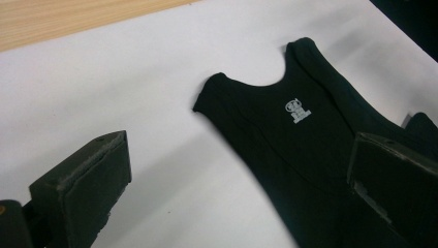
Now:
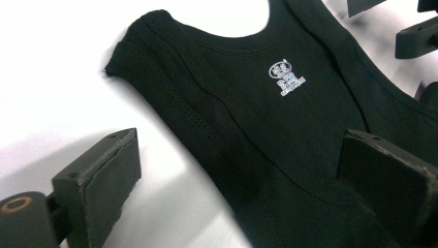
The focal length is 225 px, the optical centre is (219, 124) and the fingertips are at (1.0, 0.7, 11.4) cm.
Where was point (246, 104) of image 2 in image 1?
[271, 128]
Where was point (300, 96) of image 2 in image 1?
[307, 123]
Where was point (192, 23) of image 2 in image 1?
[238, 78]
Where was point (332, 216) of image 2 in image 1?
[329, 201]
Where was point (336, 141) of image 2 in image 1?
[333, 153]
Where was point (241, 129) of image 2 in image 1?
[269, 143]
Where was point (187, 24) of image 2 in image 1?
[236, 79]
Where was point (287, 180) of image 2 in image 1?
[299, 176]
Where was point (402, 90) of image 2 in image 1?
[388, 119]
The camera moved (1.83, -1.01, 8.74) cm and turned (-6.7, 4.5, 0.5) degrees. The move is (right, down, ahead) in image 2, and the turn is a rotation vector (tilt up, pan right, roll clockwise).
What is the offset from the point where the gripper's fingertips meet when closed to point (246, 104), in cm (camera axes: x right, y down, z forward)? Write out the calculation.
Same point in image 1: (271, 128)
Lens distortion: small
With the camera's turn undone = (271, 128) rotated by (6.7, -4.5, -0.5) degrees = (253, 101)
Parallax in x = 253 − 246 = 7 px, too small to triangulate
Depth by eye ≈ 14.1 cm
Right of the camera = (x − centre x) × depth / focal length = (246 − 219) × 14.1 / 225 = 1.7 cm
Down from the camera = (y − centre y) × depth / focal length = (104 − 124) × 14.1 / 225 = -1.3 cm
Offset = (right, down, depth) − fingertips = (1.7, -1.3, 14.1) − (1.0, 0.7, 11.4) = (0.7, -2.0, 2.7) cm
Would closing now pinch that exact spot? no
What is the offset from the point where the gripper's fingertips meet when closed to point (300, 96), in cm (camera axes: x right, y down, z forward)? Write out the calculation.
Same point in image 1: (307, 123)
Lens distortion: small
With the camera's turn undone = (307, 123) rotated by (6.7, -4.5, -0.5) degrees = (288, 96)
Parallax in x = 288 − 300 = -12 px
Pixels from centre = 288 − 219 = 69 px
Depth = (focal length × move right − pixels from centre × move ahead) / parallax = (225 × 1.83 − 69 × 8.74) / (-12) = (411.75 − 603.06) / (-12) = -191.31 / (-12) = 15.9 cm
Right of the camera = (x − centre x) × depth / focal length = (300 − 219) × 15.9 / 225 = 5.7 cm
Down from the camera = (y − centre y) × depth / focal length = (96 − 124) × 15.9 / 225 = -2.0 cm
Offset = (right, down, depth) − fingertips = (5.7, -2.0, 15.9) − (1.0, 0.7, 11.4) = (4.7, -2.7, 4.5) cm
Would closing now pinch that exact spot? no
